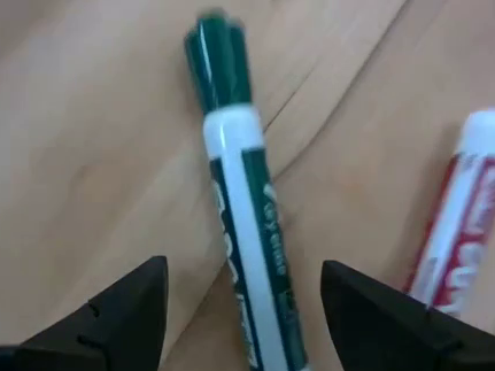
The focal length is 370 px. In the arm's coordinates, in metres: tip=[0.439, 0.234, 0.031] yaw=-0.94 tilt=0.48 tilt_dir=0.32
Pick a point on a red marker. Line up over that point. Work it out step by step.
Red marker: at (461, 230)
Spot straight below the gripper: (250, 275)
Error right in the picture ≈ 0.066 m
Error up in the picture ≈ 0.014 m
Picture right, in the arm's axes = (cos(yaw), sin(yaw)) = (cos(-0.94), sin(-0.94)) = (0.590, -0.808)
Picture up, in the arm's axes = (-sin(yaw), cos(yaw)) = (0.808, 0.590)
Move = error right · picture right + error up · picture up = 0.066 · (0.590, -0.808) + 0.014 · (0.808, 0.590) = (0.050, -0.045) m
Target = tip + move = (0.439, 0.234) + (0.050, -0.045) = (0.489, 0.189) m
Distance to move = √(0.050² + (-0.045)²) = 0.067 m
Lined up before moving (within 0.02 m)? 0.067 ≥ 0.02, so no
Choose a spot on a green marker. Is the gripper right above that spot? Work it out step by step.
Green marker: at (249, 240)
Spot straight below the gripper: (250, 275)
Error right in the picture ≈ -0.002 m
Error up in the picture ≈ 0.010 m
Picture right, in the arm's axes = (cos(yaw), sin(yaw)) = (cos(-0.94), sin(-0.94)) = (0.590, -0.808)
Picture up, in the arm's axes = (-sin(yaw), cos(yaw)) = (0.808, 0.590)
Move = error right · picture right + error up · picture up = -0.002 · (0.590, -0.808) + 0.010 · (0.808, 0.590) = (0.007, 0.008) m
Target = tip + move = (0.439, 0.234) + (0.007, 0.008) = (0.446, 0.242) m
Distance to move = √(0.007² + 0.008²) = 0.011 m
Lined up (within 0.02 m)? 0.011 < 0.02, so yes
